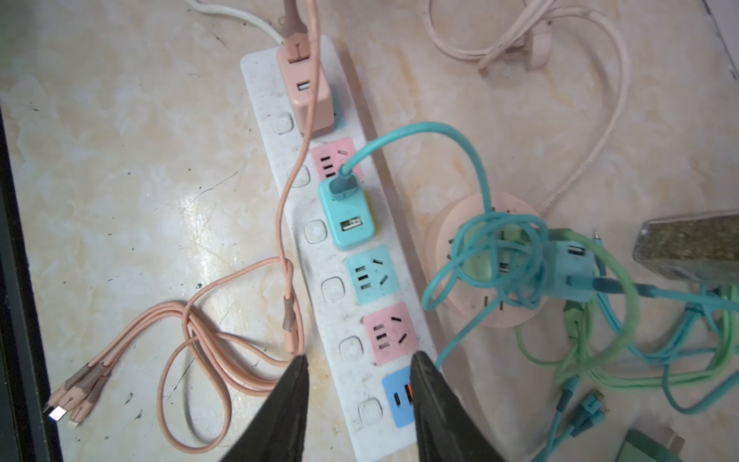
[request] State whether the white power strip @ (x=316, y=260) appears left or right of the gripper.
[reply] Left.
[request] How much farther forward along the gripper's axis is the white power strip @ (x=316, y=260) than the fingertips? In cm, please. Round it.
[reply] 10 cm.
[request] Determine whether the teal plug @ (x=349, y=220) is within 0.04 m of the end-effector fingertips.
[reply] No.
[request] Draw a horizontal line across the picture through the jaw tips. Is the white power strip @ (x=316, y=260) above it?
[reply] Yes.
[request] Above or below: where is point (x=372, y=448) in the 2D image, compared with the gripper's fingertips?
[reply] Below.
